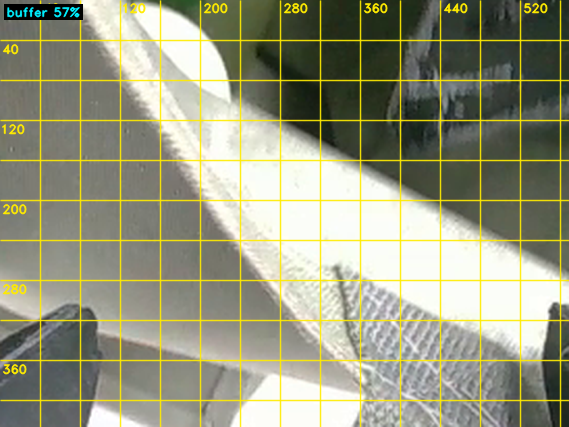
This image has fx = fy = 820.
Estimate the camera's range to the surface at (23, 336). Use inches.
About 4.9 in
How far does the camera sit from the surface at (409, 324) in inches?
About 5.0 in
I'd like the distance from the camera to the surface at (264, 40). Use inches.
About 15.4 in
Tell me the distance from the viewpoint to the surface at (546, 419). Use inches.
About 5.3 in
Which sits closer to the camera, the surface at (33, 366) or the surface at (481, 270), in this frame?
The surface at (33, 366)
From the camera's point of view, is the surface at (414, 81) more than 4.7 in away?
Yep
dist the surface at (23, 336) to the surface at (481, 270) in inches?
About 3.1 in
